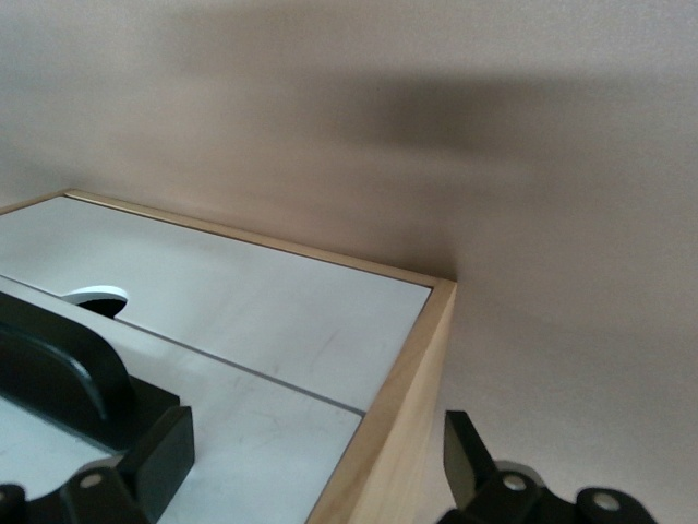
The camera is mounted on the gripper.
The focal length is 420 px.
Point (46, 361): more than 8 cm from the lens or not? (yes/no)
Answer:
Yes.
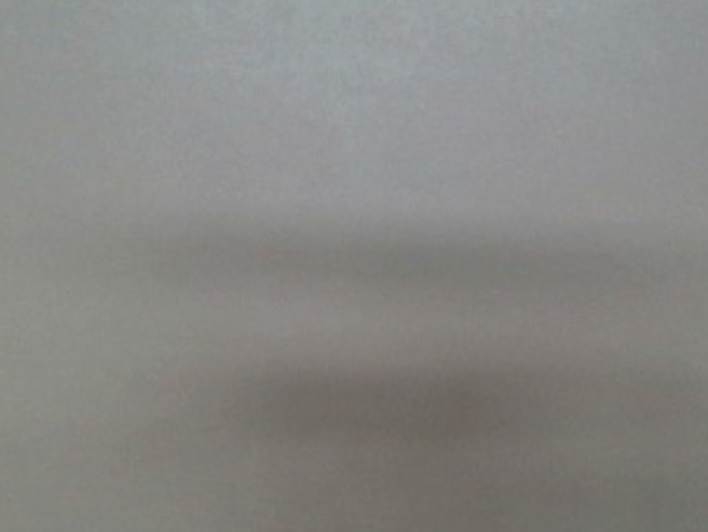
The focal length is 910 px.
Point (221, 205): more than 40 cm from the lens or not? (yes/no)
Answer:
Yes.
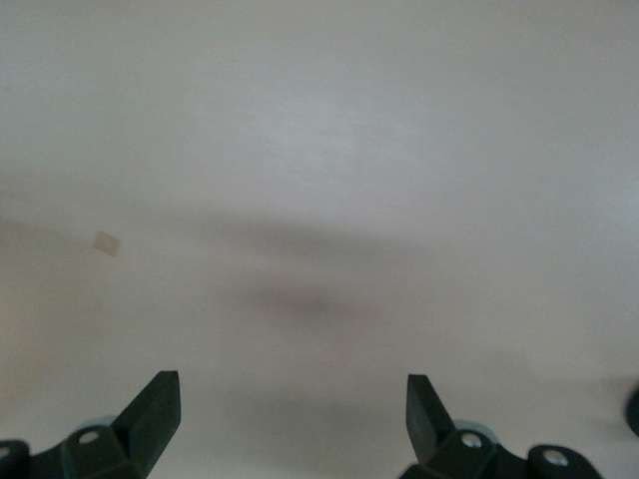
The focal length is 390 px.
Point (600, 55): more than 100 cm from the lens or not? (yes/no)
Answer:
No.
